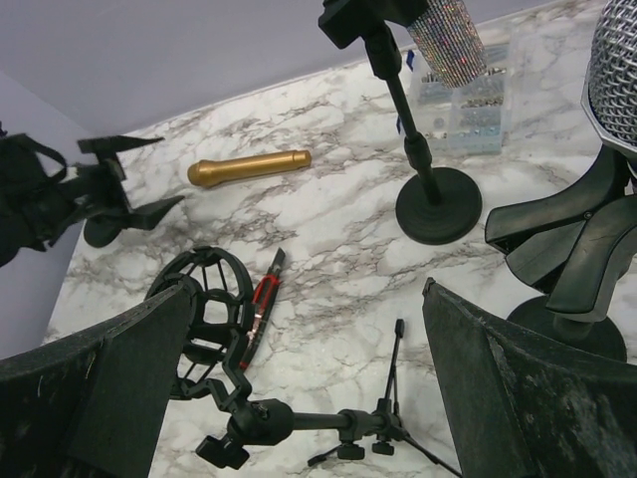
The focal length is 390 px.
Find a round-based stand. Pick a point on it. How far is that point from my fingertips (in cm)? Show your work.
Where the fingertips would meet: at (305, 293), depth ≈ 14.9 cm
Round-based stand: at (434, 224), depth ≈ 49.6 cm
Ahead = object depth − fingertip depth = 49.6 − 14.9 = 34.7 cm
Right of the fingertips ≈ 15.0 cm
Down from the fingertips ≈ -4.1 cm
Straight-line distance = √(ahead² + right² + down²) = √(34.7² + 15.0² + (-4.1)²) = 38.0 cm
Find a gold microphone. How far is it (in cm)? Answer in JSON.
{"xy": [204, 173], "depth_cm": 68.7}
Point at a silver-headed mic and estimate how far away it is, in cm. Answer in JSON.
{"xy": [443, 32], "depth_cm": 26.0}
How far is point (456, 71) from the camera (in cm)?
28.5
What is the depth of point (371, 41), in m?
0.29
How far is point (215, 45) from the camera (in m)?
0.70
